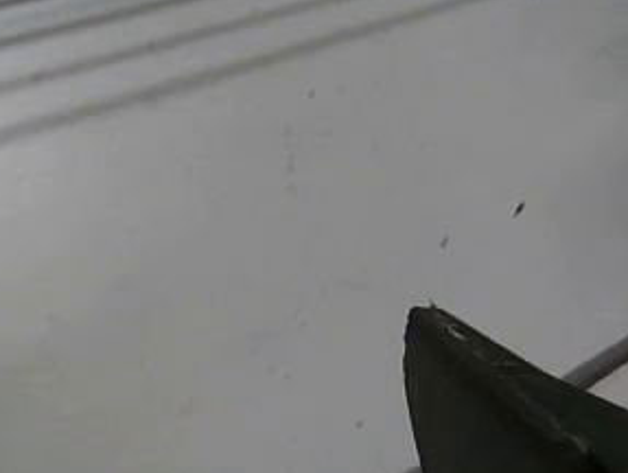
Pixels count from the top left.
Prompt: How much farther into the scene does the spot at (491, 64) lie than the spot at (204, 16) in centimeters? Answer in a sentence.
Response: It's 8.9 cm deeper.

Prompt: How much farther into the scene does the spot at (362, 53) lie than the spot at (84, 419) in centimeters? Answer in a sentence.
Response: It's 8.4 cm deeper.

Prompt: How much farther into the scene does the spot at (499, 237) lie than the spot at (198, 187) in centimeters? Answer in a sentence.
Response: It's 8.9 cm deeper.

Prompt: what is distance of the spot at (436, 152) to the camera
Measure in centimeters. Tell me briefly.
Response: Looks like 43.9 cm.

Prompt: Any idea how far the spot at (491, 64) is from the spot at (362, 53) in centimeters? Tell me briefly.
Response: 8.2 cm or so.

